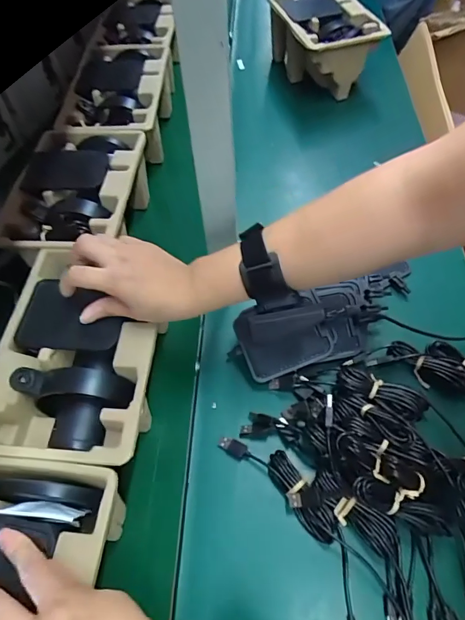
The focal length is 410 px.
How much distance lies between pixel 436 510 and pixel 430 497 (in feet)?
0.038

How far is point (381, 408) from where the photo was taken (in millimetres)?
417

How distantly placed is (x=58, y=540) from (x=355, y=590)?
253 millimetres

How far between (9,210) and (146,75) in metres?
0.318

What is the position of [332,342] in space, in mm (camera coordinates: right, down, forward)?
(115, 37, 468)

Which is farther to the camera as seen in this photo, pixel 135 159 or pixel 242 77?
pixel 242 77

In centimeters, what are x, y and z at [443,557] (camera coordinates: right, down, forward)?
(18.8, 22.0, 36.1)

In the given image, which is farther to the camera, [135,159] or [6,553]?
[135,159]

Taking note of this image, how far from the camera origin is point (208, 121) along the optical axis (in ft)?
1.866

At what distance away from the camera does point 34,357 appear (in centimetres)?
39.5

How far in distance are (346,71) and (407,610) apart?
770 mm

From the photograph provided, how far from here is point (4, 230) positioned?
0.464m

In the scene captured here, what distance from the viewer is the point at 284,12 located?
28.54 inches

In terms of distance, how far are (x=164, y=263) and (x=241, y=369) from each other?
0.166 meters

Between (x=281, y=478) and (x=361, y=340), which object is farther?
(x=361, y=340)

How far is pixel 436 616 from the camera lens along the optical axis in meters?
0.343

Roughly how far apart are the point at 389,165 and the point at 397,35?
44.28 inches

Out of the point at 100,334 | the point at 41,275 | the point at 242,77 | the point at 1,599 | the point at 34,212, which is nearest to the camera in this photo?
the point at 1,599

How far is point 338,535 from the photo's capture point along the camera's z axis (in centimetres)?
36.7

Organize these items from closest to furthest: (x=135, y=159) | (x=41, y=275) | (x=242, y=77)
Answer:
(x=41, y=275) < (x=135, y=159) < (x=242, y=77)

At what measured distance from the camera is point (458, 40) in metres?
0.845

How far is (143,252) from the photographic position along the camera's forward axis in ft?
1.287

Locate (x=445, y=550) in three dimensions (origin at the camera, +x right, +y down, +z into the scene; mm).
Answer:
(189, 214, 363)
